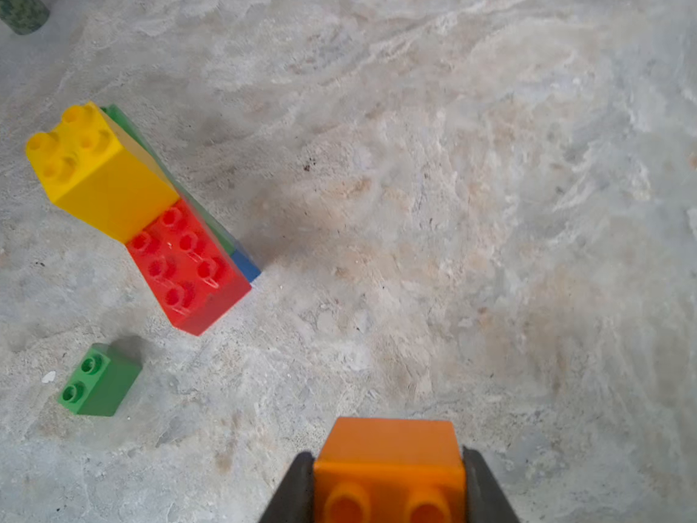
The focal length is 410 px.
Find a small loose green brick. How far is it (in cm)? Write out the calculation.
Pixel: (100, 379)
Edges: (76, 368), (123, 398)
Size in the image = √((123 - 76)² + (398 - 368)²) = 56 px
Physical size ≈ 3.3 cm
Distance from the camera = focal length · physical size / size in the image = 410 · 3.3 / 56 = 24.2 cm
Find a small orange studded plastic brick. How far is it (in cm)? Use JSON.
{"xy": [390, 486], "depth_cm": 8.1}
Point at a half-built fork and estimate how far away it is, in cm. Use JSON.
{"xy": [152, 223], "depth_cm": 18.4}
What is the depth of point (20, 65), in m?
0.400
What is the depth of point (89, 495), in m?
0.240
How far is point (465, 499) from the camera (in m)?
0.081
